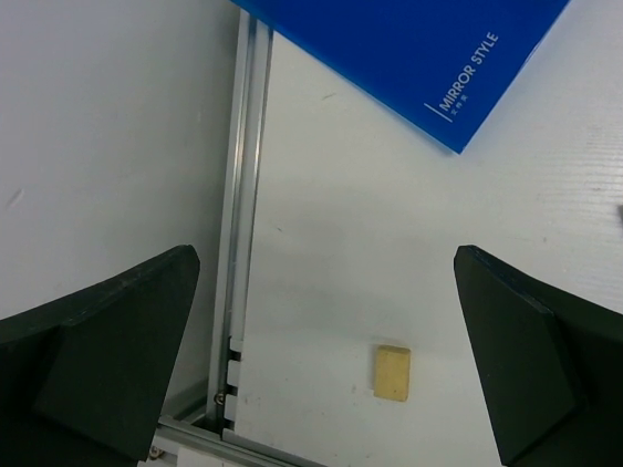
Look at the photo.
**A stop to keep the blue folder from being shoved away by the gripper should go on which side of the blue folder, right or left, in the camera's view?
1: right
2: left**
1: right

**If this image were split down the middle into two tiles, which tile would lack the blue folder, left or right?
1: right
2: left**
2: left

